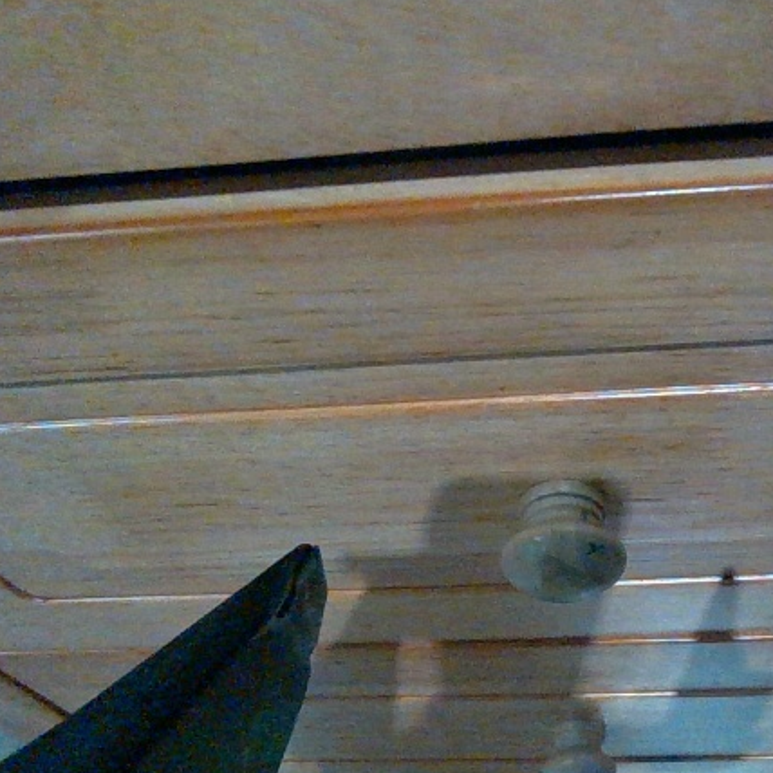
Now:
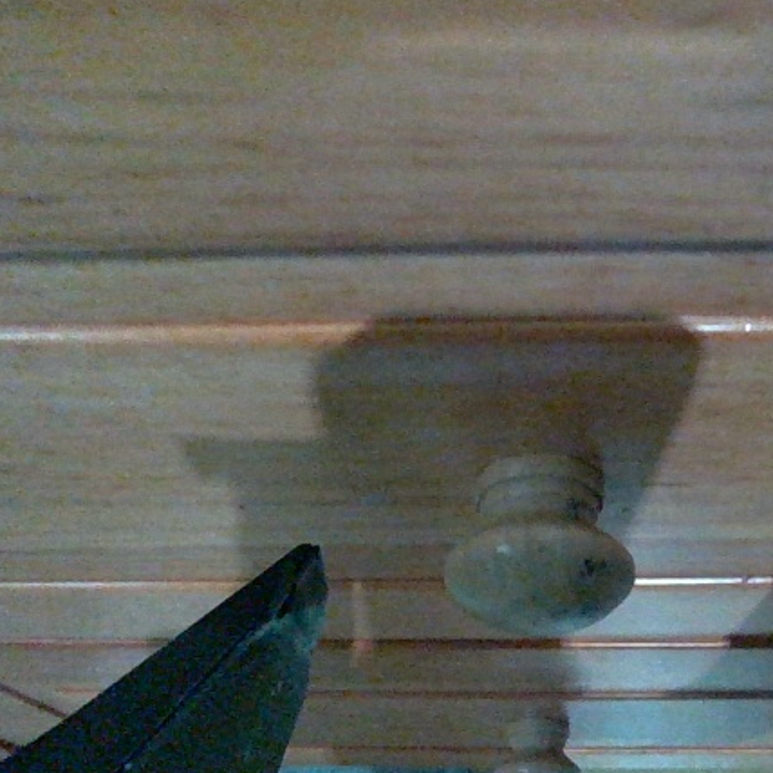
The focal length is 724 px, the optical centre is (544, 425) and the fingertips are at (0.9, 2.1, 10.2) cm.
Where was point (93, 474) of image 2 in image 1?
[267, 505]
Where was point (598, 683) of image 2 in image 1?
[630, 678]
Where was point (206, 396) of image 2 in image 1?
[352, 449]
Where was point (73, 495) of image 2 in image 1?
[252, 522]
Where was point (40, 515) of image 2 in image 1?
[231, 539]
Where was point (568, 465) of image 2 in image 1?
[579, 486]
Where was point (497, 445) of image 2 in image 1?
[533, 476]
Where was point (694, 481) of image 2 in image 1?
[667, 497]
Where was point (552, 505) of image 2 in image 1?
[569, 512]
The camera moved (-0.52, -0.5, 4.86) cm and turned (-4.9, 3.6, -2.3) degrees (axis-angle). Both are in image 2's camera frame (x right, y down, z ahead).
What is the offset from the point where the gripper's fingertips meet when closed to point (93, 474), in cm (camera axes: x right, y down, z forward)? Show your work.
Match in image 1: (267, 505)
Lens distortion: small
Without the rotation = (267, 505) rotated by (4.9, -3.6, 2.3) degrees = (213, 432)
Disparity in x = 213 − 93 = 120 px
Pixels from centre = 213 − 544 = -331 px
Depth = (focal length × move right − pixels from centre × move ahead) ÷ disparity = (724 × (-0.52) − (-331) × 4.86) ÷ 120 = (-376.48 − (-1608.66)) ÷ 120 = 1232.18 ÷ 120 = 10.3 cm
Right of the camera = (x − centre x) × depth ÷ focal length = (93 − 544) × 10.3 ÷ 724 = -6.4 cm
Down from the camera = (y − centre y) × depth ÷ focal length = (474 − 425) × 10.3 ÷ 724 = 0.7 cm
Offset = (right, down, depth) − fingertips = (-6.4, 0.7, 10.3) − (0.9, 2.1, 10.2) = (-7.3, -1.4, 0.1) cm
Between the fingers? no
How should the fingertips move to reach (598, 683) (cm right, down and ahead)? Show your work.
Match in image 1: (630, 678)
Lens distortion: small
Without the rotation = (630, 678) rotated by (4.9, -3.6, 2.3) degrees = (574, 612)
Disparity in y = 612 − 683 = -71 px
Pixels from centre = 612 − 425 = 187 px
Depth = (focal length × move down − pixels from centre × move ahead) ÷ disparity = (724 × (-0.5) − 187 × 4.86) ÷ (-71) = (-362 − 908.82) ÷ (-71) = -1270.82 ÷ (-71) = 17.9 cm
Right of the camera = (x − centre x) × depth ÷ focal length = (598 − 544) × 17.9 ÷ 724 = 1.3 cm
Down from the camera = (y − centre y) × depth ÷ focal length = (683 − 425) × 17.9 ÷ 724 = 6.4 cm
Offset = (right, down, depth) − fingertips = (1.3, 6.4, 17.9) − (0.9, 2.1, 10.2) = (0.4, 4.3, 7.7) cm
Between the fingers? no
